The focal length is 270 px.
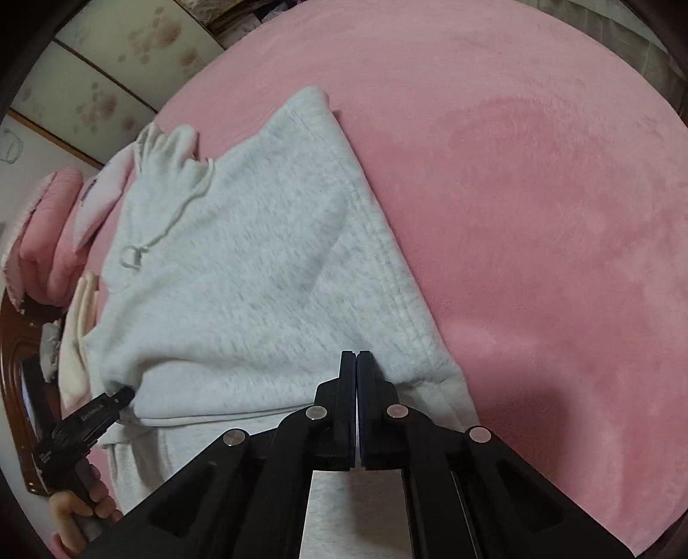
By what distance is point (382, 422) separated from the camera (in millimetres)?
69

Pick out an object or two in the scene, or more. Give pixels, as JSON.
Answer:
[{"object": "pink bed cover", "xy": [537, 206]}]

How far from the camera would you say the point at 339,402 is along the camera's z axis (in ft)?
0.252

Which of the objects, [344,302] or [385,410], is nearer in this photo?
[385,410]

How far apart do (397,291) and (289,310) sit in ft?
0.163

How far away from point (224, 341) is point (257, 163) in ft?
0.344

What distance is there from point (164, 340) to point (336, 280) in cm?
12.4

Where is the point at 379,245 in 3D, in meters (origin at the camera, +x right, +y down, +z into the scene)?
(0.013, -0.018, 0.104)

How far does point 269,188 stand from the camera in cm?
13.4

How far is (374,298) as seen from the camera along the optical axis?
100mm

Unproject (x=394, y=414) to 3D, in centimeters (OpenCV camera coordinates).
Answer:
(1.4, 3.5, 6.9)

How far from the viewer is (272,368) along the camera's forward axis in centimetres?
11.6

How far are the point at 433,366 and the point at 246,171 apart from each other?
14.9cm

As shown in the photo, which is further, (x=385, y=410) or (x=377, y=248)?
(x=377, y=248)

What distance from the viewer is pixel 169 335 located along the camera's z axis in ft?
0.460

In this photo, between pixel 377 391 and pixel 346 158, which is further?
pixel 346 158

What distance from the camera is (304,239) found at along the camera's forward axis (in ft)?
0.387

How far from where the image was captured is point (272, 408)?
11.2 cm
